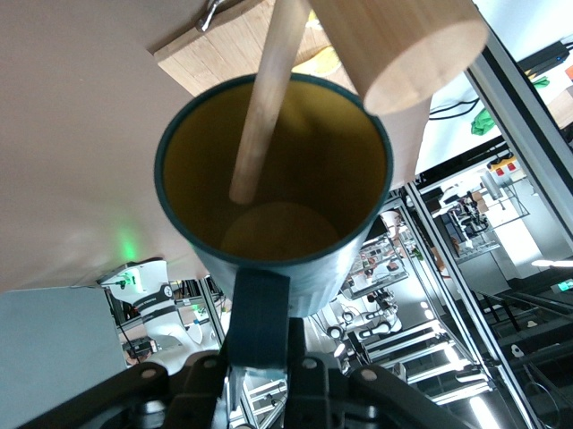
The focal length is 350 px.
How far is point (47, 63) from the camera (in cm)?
35.6
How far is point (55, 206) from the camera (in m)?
0.61
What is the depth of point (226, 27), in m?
0.38
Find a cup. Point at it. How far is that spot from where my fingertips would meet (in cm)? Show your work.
Where the fingertips would meet: at (267, 349), depth ~ 16.4 cm
Cup: at (325, 180), depth ~ 16.9 cm
Ahead = object depth - fingertip depth = 16.9 - 16.4 = 0.5 cm
Right of the fingertips ~ 2.8 cm
Down from the fingertips ~ -8.0 cm
Straight-line distance = sqrt(ahead**2 + right**2 + down**2) = sqrt(0.5**2 + 2.8**2 + (-8.0)**2) = 8.5 cm
